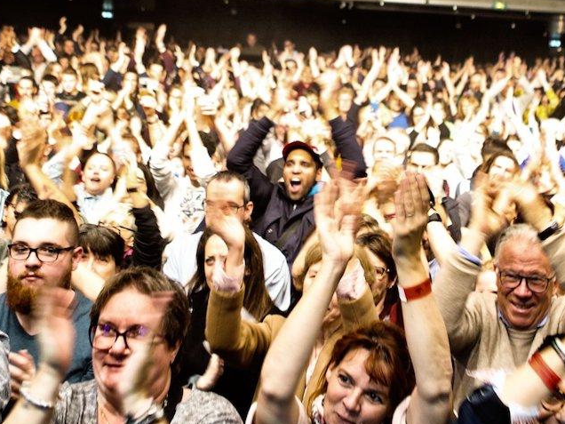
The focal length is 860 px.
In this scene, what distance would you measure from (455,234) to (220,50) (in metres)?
8.82

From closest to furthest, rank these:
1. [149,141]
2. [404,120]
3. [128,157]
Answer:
[128,157], [149,141], [404,120]

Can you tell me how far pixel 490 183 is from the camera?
78.0 inches

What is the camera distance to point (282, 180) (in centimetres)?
431

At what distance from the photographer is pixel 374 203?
3.69 meters

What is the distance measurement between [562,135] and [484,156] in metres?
3.50

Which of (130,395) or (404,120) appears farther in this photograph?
(404,120)

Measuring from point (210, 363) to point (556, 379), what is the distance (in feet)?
3.62

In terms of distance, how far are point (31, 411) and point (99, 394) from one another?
0.28 metres

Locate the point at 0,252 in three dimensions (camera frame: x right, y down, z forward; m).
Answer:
(-0.97, 0.14, 2.95)

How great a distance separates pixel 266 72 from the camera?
1022cm

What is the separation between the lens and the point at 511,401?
4.87 ft

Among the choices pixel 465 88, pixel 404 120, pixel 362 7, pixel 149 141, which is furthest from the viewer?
pixel 362 7

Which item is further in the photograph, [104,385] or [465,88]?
[465,88]

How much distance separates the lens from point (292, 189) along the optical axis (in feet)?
12.7

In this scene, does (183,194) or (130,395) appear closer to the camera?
(130,395)

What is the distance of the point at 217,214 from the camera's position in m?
2.07

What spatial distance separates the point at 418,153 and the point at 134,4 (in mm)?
9006

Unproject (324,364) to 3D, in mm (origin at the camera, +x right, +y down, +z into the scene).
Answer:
(100, 361, 2027)

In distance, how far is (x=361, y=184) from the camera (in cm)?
187

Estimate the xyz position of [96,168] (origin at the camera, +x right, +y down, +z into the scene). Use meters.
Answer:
(-0.88, -0.21, 4.06)

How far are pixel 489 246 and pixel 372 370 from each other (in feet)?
6.28

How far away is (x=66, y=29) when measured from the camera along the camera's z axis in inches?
497
